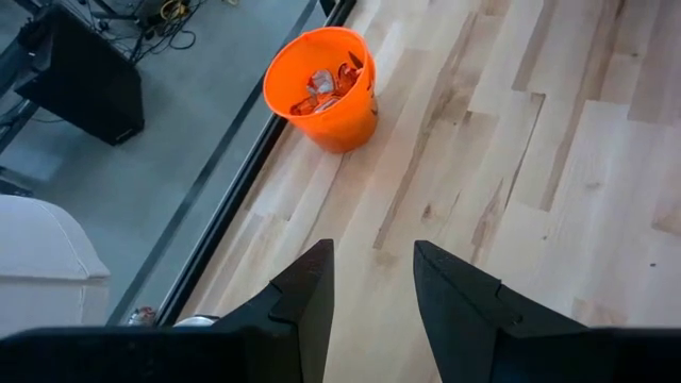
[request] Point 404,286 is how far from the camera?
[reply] Approximately 40.5 centimetres
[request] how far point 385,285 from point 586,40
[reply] Approximately 41.2 centimetres
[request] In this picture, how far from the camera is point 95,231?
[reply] Approximately 197.0 centimetres
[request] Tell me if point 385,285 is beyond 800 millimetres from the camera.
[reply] No
